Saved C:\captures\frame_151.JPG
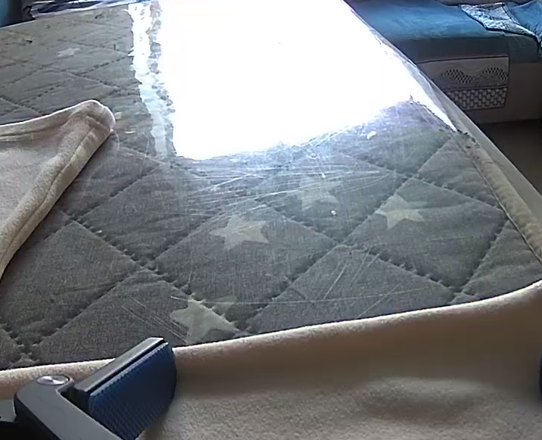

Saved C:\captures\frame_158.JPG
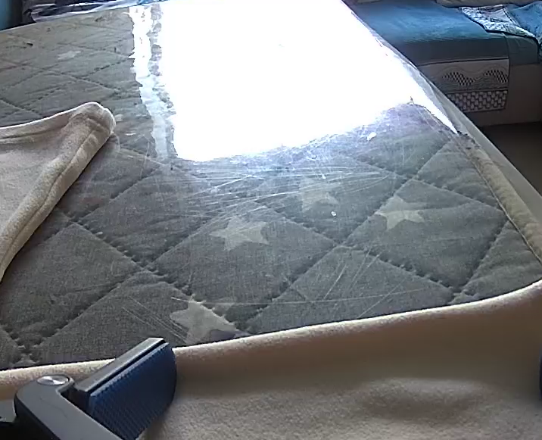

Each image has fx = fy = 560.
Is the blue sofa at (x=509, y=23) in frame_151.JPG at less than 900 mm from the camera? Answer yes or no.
No.
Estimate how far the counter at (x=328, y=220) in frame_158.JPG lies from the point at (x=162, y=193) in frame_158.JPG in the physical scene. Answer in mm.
76 mm.
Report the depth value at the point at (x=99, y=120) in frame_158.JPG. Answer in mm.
290 mm.
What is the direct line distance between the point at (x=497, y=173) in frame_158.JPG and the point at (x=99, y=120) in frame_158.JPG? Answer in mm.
204 mm.
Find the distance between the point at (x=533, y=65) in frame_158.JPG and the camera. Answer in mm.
1488 mm.
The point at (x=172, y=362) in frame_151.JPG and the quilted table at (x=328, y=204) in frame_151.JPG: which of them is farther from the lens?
The quilted table at (x=328, y=204) in frame_151.JPG.
